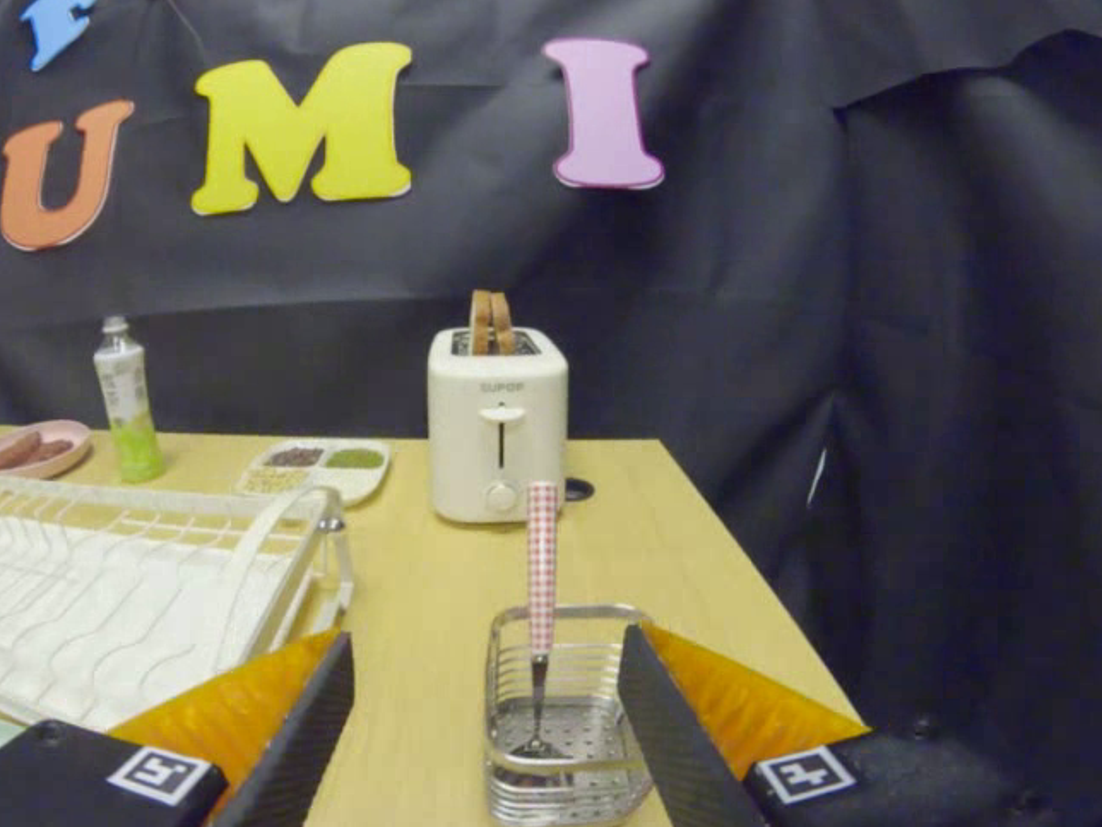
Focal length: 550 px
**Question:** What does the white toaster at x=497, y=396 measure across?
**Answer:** I'd estimate 11.6 centimetres.

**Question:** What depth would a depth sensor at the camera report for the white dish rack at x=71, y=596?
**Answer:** Depth: 31.2 centimetres.

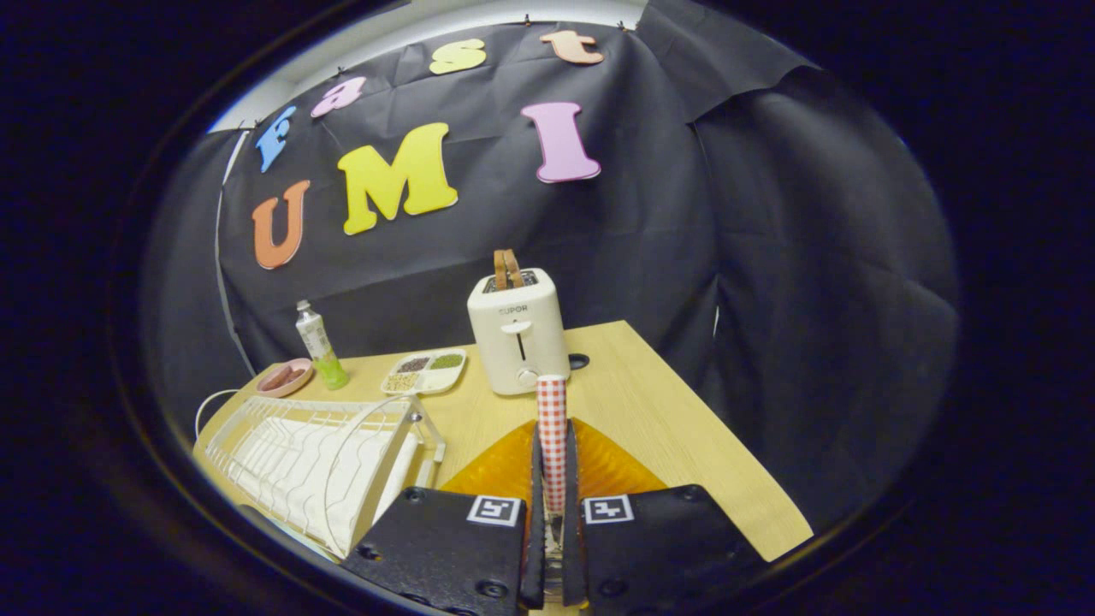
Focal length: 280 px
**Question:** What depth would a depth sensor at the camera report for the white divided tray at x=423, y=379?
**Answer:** Depth: 43.5 centimetres.

